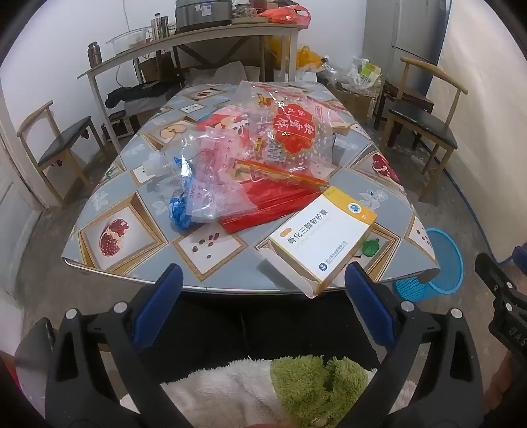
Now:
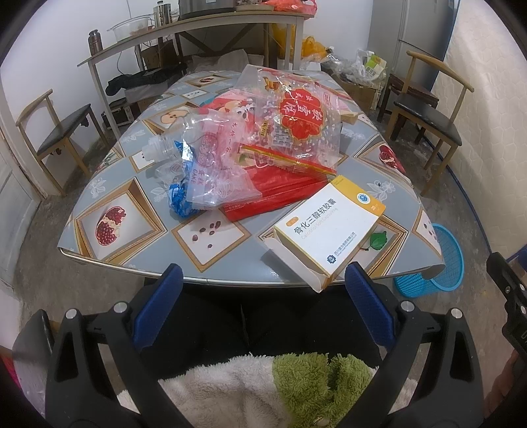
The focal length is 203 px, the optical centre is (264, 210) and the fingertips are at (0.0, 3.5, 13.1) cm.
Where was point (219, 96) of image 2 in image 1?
[216, 112]
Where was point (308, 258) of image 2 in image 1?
[301, 266]
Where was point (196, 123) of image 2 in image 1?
[194, 140]
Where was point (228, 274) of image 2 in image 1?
[226, 283]
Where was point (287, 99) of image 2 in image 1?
[279, 115]
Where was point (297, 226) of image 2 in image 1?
[290, 236]
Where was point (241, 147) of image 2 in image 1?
[236, 162]
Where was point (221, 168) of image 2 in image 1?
[218, 183]
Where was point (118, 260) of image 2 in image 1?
[121, 271]
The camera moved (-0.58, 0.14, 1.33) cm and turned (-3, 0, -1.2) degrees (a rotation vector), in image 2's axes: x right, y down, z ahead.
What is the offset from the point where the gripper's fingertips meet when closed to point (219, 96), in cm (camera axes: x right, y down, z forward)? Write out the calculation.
In image 1: (216, 112)
Lens distortion: too large to triangulate
Estimated depth ≈ 27.9 cm
Right of the camera ≈ -7.1 cm
Down from the camera ≈ -17.9 cm
From the fingertips = (right, down, depth) − fingertips = (-7.1, -17.9, 27.9) − (0.0, 3.5, 13.1) = (-7.1, -21.4, 14.8) cm
Would the fingertips close on that exact spot? no
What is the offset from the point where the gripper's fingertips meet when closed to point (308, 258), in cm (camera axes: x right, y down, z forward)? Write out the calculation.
In image 1: (301, 266)
Lens distortion: small
Corrected for the turn = (301, 266) rotated by (3, 0, 1.2) degrees = (299, 255)
Parallax in x = 299 − 308 = -9 px, too small to triangulate
Estimated depth ≈ 17.6 cm
Right of the camera ≈ 4.0 cm
Down from the camera ≈ 4.3 cm
From the fingertips = (right, down, depth) − fingertips = (4.0, 4.3, 17.6) − (0.0, 3.5, 13.1) = (4.0, 0.8, 4.5) cm
Would the fingertips close on that exact spot? no
